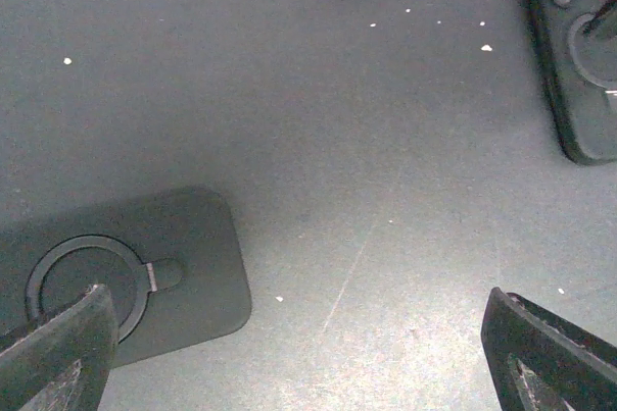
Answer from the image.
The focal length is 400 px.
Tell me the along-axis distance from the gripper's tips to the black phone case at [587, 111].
180 millimetres
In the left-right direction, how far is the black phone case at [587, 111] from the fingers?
right 185 millimetres
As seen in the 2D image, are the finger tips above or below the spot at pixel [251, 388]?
above
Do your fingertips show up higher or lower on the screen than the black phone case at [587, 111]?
lower
